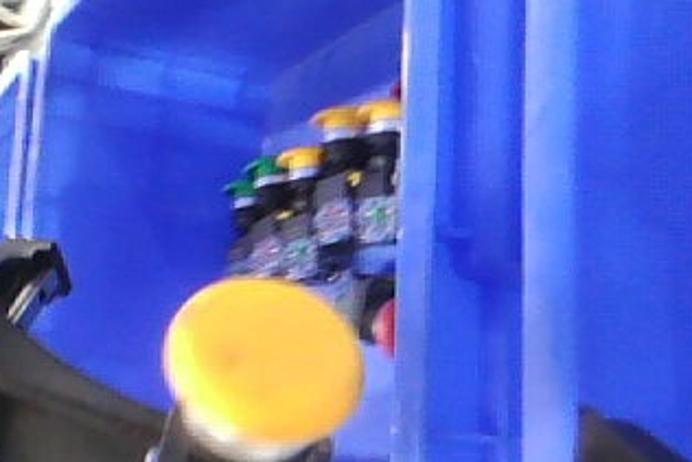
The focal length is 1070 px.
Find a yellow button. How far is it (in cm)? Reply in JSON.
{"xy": [263, 362], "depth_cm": 18.9}
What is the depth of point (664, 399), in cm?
21.3
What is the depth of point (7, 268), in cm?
30.8
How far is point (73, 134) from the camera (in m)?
0.672
